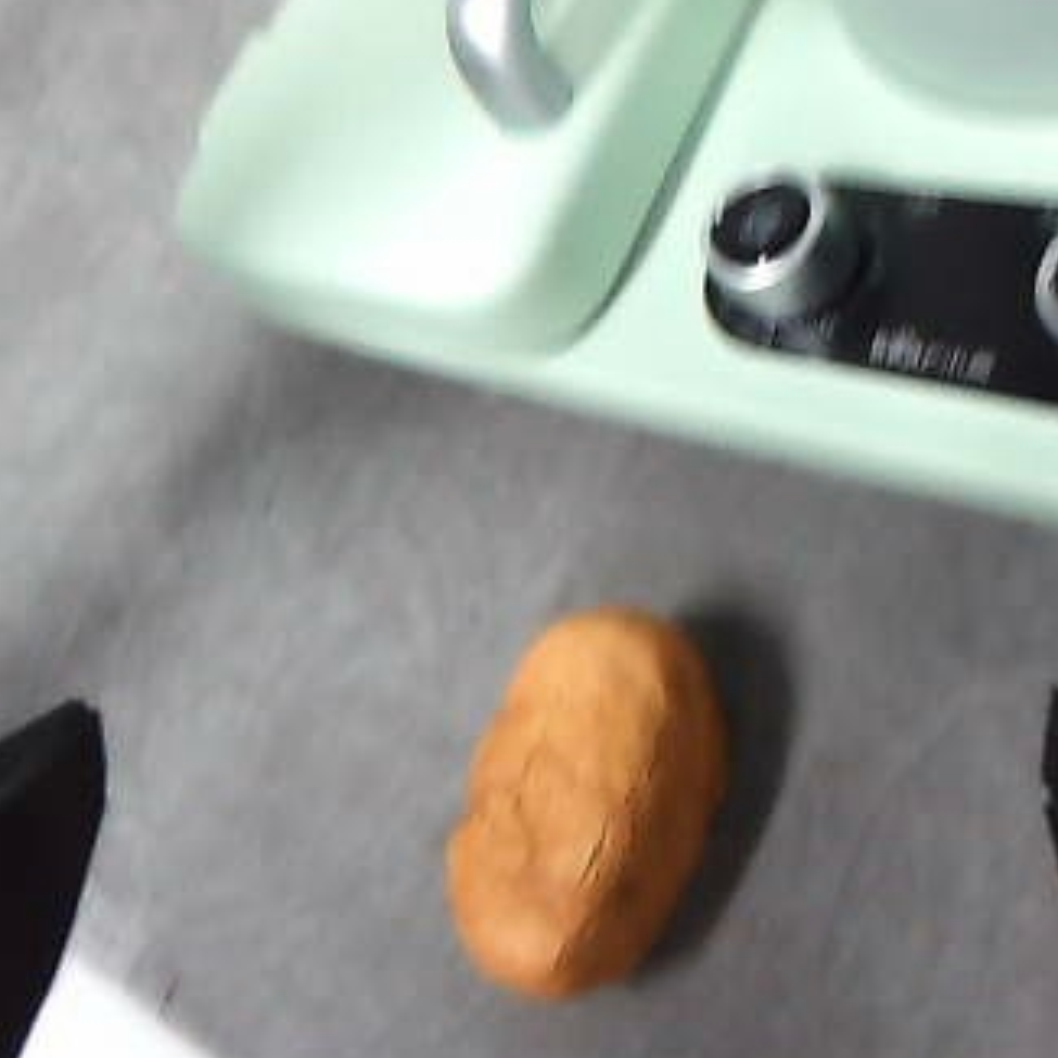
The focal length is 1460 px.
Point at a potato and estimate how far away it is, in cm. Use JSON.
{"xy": [590, 802], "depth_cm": 33.8}
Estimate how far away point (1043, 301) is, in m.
0.299
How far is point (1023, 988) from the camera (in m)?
0.311
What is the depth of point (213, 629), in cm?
50.3
